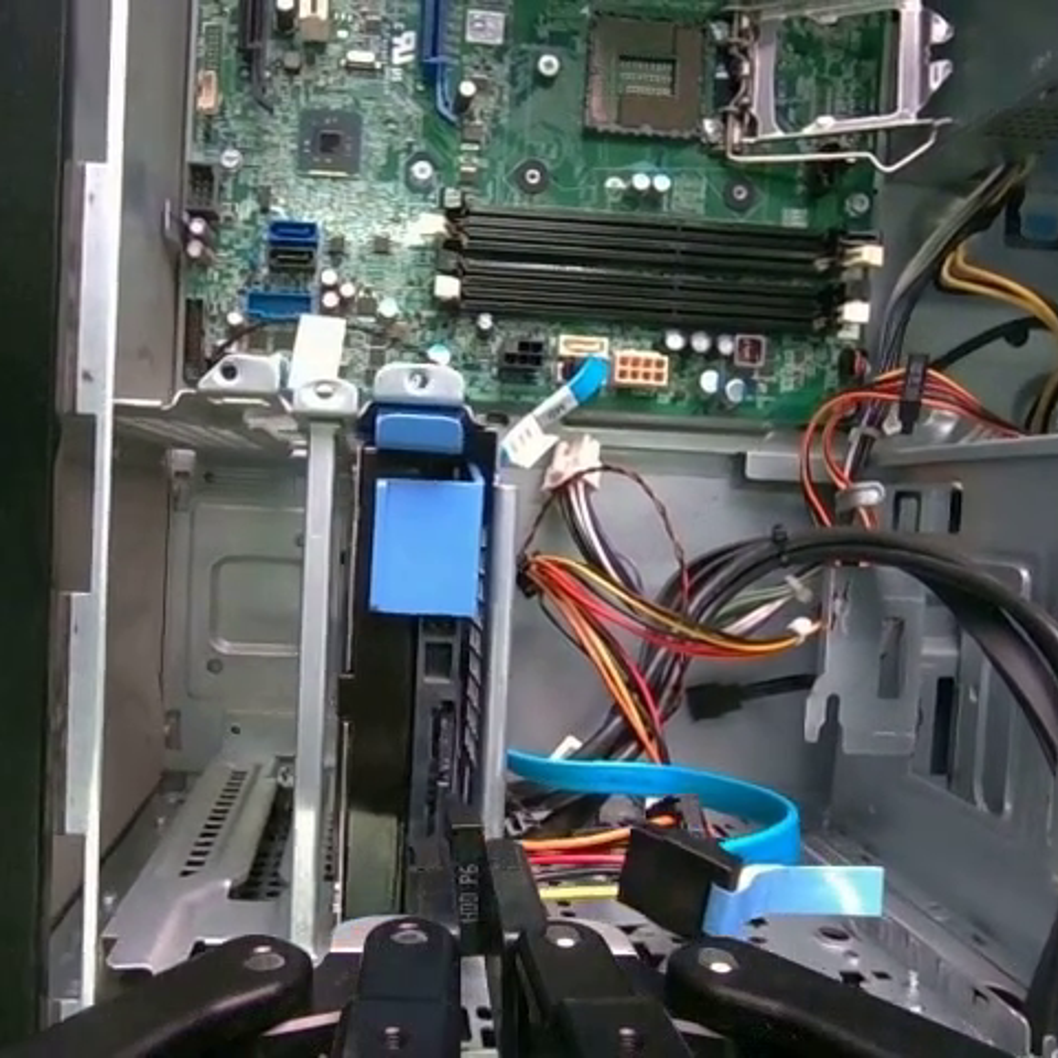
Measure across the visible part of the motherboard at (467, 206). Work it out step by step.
True span ≈ 24.2 cm
Edge pixels: (187, 202), (872, 213)
Span in pixels = √((872 - 187)² + (213 - 202)²) = 685 px
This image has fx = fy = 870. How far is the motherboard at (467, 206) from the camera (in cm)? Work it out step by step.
Distance = focal length · true span / span in pixels = 870 · 24.2 / 685 = 30.7 cm
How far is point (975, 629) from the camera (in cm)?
23.1
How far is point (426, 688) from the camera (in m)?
0.174
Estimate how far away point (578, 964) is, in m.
0.105
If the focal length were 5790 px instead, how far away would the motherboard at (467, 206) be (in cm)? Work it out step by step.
Distance = focal length · true span / span in pixels = 5790 · 24.2 / 685 = 204.6 cm
